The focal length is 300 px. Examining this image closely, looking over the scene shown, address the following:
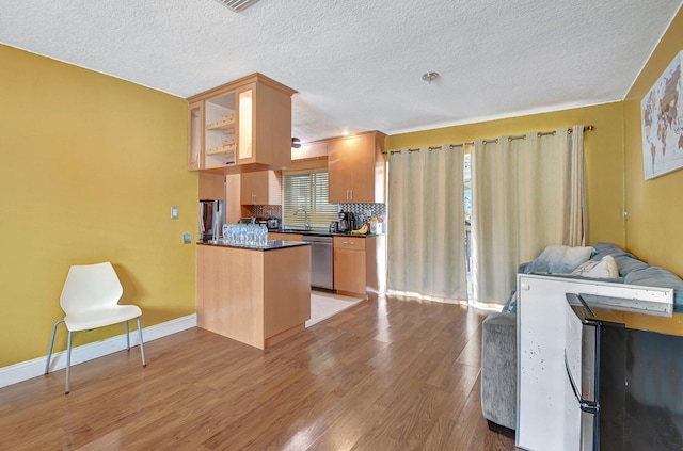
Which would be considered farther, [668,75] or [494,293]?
[494,293]

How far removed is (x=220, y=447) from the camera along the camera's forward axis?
1.62 metres

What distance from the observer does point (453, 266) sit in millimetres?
4188

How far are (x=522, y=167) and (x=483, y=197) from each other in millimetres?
554

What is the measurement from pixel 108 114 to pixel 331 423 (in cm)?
314

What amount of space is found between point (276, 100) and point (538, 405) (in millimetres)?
3042

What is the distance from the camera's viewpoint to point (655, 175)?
7.00 ft

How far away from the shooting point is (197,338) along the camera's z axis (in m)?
3.04

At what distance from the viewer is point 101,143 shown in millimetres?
2691

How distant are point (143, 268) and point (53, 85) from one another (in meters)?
1.68

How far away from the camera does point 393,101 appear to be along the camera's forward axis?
3.40 metres

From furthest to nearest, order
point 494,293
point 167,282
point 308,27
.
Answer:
point 494,293 → point 167,282 → point 308,27

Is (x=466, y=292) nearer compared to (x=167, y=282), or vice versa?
(x=167, y=282)

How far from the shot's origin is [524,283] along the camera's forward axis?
1533 millimetres

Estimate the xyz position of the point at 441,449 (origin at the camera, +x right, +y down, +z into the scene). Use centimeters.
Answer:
(53, 120, 161)

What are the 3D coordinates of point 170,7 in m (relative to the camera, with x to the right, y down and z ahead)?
(-1.04, -1.32, 1.83)

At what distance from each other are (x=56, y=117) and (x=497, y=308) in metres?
4.97

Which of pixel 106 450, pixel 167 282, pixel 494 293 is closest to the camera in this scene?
pixel 106 450

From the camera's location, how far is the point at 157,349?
2.80 m

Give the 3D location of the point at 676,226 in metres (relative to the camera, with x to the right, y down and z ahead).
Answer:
(2.07, 0.01, 1.86)

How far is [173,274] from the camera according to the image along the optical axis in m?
3.22

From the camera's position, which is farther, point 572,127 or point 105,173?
point 572,127

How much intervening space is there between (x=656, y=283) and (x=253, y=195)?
219 inches
